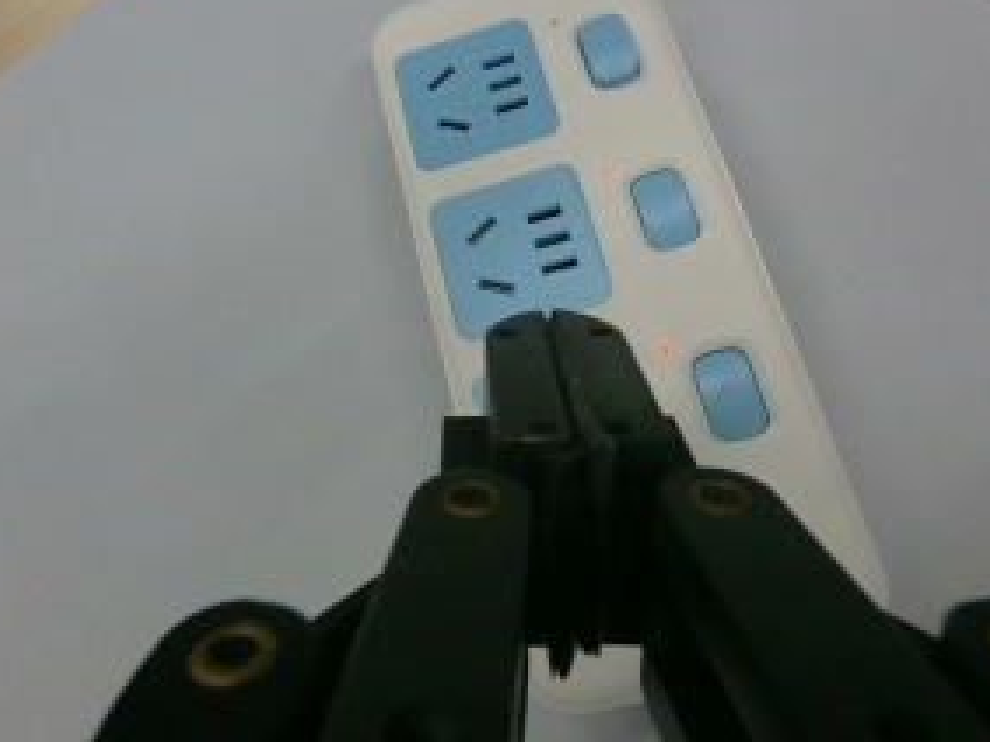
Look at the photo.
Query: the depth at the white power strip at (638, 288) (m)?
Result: 0.161 meters
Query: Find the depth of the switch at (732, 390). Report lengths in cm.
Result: 15.2 centimeters
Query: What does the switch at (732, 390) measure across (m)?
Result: 0.012 meters
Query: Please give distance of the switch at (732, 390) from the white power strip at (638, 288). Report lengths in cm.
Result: 2.8 centimeters
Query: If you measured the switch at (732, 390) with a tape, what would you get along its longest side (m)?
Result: 0.018 meters
